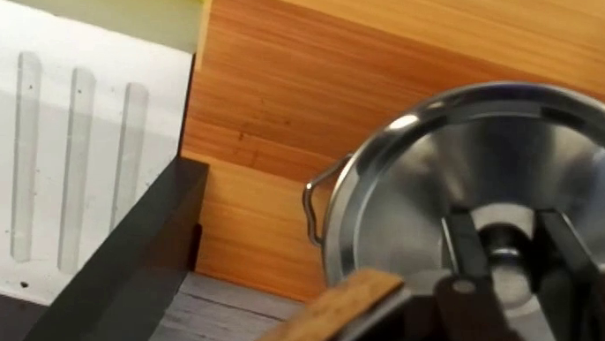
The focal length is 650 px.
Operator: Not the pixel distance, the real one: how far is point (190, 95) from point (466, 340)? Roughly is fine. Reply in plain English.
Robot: About 16 cm apart.
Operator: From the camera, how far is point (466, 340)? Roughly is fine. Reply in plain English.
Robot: Somewhere near 10 cm.
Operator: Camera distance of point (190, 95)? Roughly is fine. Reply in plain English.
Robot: Roughly 23 cm.
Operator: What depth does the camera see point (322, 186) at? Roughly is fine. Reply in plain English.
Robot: Maybe 23 cm.
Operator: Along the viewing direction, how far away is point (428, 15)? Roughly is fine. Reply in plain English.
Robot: I'd say 20 cm.
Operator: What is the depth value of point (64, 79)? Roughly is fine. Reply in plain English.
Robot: Depth: 24 cm.
